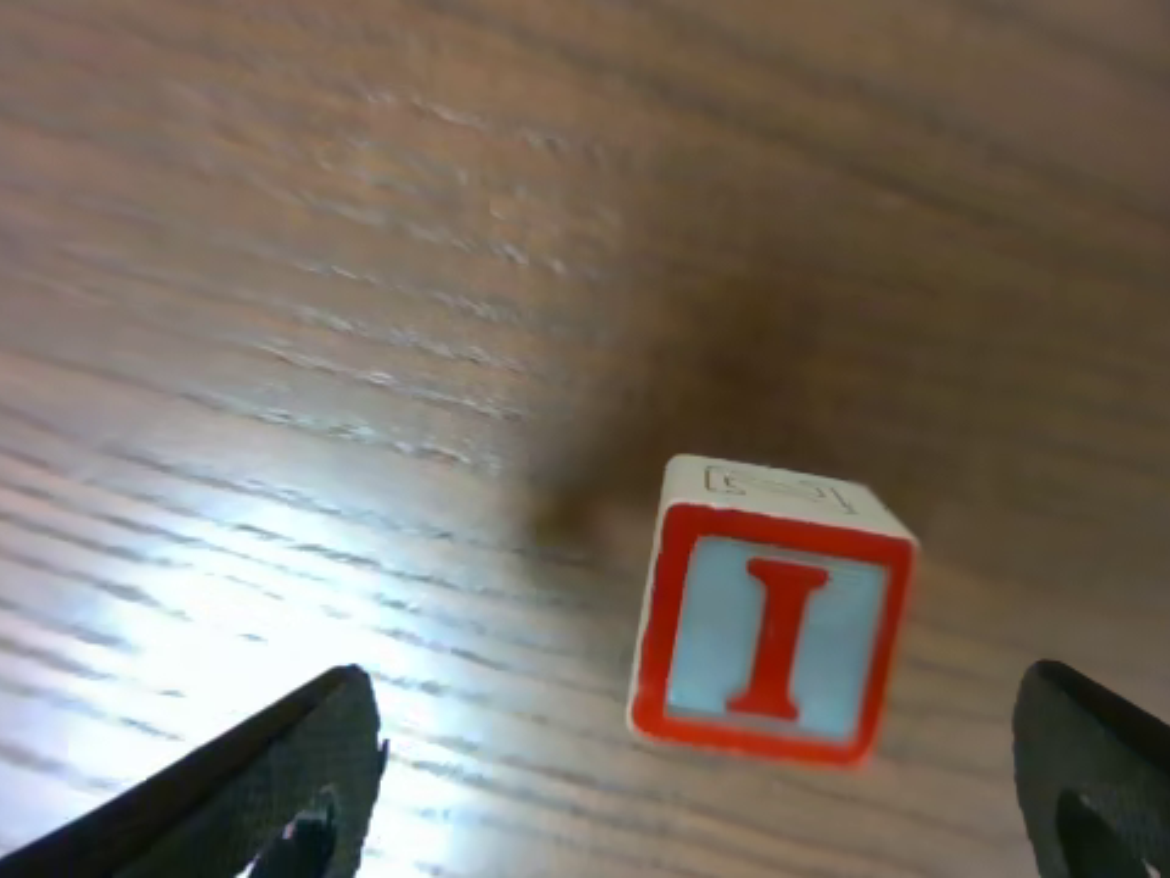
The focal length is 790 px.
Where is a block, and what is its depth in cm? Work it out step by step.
Position in the image: (781, 564)
Endpoints: (645, 592), (896, 633)
Span in pixels = √((896 - 645)² + (633 - 592)²) = 254 px
True span ≈ 3.0 cm
Distance from the camera = focal length × true span / span in pixels = 790 × 3.0 / 254 = 9.3 cm
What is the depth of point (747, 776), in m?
0.13
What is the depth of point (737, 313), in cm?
11.7
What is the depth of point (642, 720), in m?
0.09
